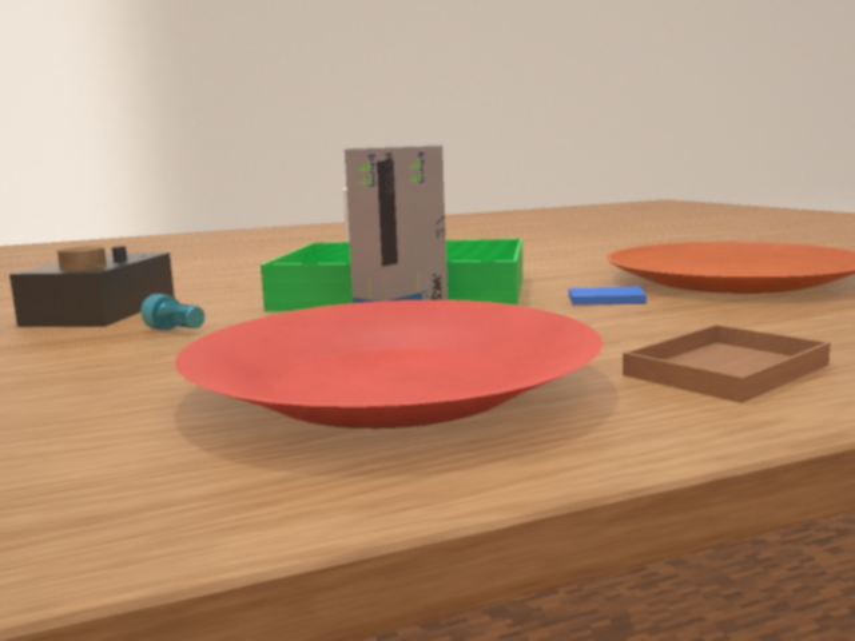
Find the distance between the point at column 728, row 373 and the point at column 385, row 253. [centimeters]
22.2
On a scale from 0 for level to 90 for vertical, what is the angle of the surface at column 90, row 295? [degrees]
90
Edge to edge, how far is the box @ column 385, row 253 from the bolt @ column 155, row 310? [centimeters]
10.2
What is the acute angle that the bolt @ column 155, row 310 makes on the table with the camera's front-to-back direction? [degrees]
53
